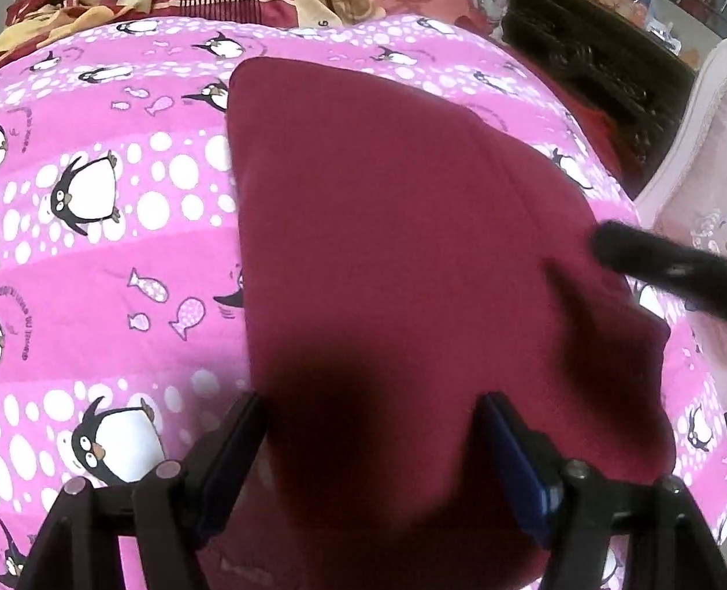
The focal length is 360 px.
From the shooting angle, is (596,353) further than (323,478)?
Yes

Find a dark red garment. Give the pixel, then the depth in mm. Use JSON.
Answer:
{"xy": [404, 272], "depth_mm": 130}

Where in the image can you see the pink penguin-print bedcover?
(66, 285)

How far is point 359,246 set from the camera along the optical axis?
13.1 centimetres

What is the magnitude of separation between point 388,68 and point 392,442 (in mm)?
343

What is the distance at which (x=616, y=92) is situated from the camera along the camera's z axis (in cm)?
67.0

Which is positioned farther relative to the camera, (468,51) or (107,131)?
(468,51)

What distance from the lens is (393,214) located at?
0.455ft

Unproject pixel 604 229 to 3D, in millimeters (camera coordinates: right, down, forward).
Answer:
(89, -25, 109)

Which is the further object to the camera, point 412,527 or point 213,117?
point 213,117

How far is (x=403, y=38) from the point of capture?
35.5 cm

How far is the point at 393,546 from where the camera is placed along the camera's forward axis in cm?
9.4

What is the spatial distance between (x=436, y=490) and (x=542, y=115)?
378 mm

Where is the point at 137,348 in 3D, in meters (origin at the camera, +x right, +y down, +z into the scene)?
(-0.107, 0.025, 0.142)

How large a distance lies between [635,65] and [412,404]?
1063 millimetres

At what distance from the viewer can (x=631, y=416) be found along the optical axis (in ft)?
0.388

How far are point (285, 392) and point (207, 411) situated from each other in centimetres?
5.3

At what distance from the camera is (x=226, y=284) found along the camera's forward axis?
6.49 inches

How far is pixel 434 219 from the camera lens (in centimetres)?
14.2
